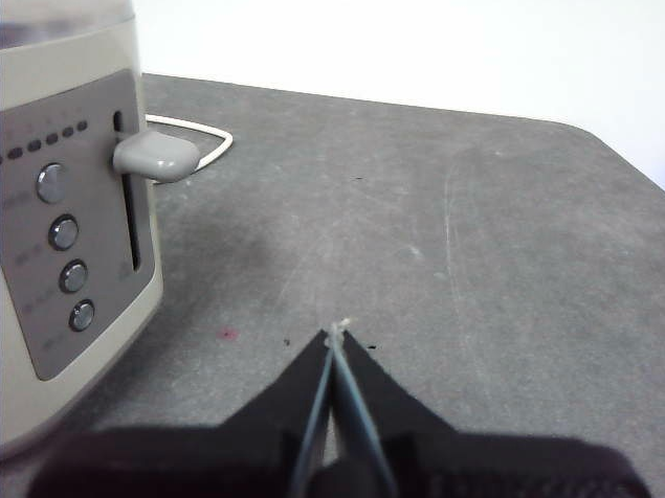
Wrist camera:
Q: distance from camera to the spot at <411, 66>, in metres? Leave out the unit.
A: 0.695
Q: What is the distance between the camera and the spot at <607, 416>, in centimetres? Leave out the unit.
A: 26.7
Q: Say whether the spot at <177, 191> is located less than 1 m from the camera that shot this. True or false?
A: True.
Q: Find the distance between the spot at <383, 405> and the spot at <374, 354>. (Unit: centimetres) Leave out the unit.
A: 20.3
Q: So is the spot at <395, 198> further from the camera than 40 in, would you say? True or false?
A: False.
